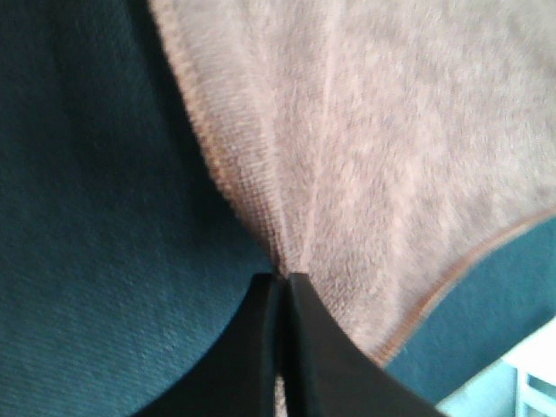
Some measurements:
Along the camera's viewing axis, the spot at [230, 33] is 0.156 m out.
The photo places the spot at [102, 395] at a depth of 0.156 m.
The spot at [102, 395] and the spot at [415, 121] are 0.187 m apart.
